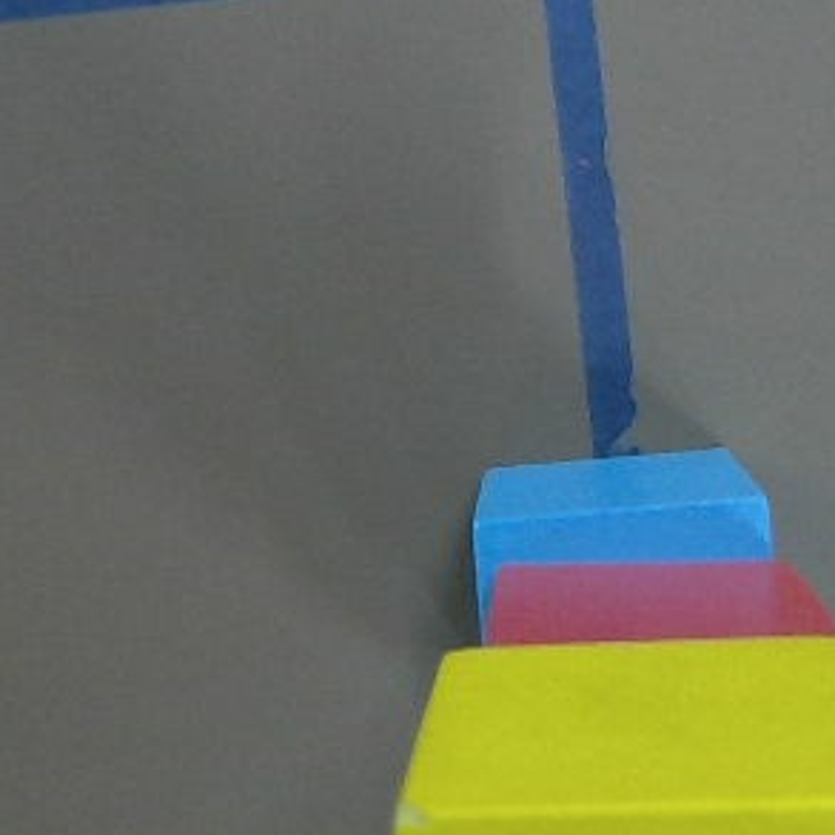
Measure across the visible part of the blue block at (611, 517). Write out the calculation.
Actual span: about 5.0 cm
Endpoints: (473, 551), (753, 484)
Span in pixels = sqrt((753 - 473)^2 + (551 - 484)^2) = 288 px
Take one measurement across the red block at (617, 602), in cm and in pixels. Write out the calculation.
Actual span: about 4.9 cm
Endpoints: (493, 605), (818, 599)
Span in pixels = sqrt((818 - 493)^2 + (605 - 599)^2) = 325 px
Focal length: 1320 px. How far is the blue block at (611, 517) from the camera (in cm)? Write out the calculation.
Distance from the camera = focal length * actual span / span in pixels = 1320 * 5.0 / 288 = 22.9 cm
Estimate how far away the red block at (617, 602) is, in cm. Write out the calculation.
Distance from the camera = focal length * actual span / span in pixels = 1320 * 4.9 / 325 = 19.9 cm
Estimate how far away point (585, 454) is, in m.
0.271
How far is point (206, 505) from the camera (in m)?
0.269
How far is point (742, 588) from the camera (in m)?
0.199
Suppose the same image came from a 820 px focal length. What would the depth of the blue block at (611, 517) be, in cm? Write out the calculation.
Distance from the camera = focal length * actual span / span in pixels = 820 * 5.0 / 288 = 14.2 cm
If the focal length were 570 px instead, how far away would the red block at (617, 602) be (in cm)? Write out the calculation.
Distance from the camera = focal length * actual span / span in pixels = 570 * 4.9 / 325 = 8.6 cm
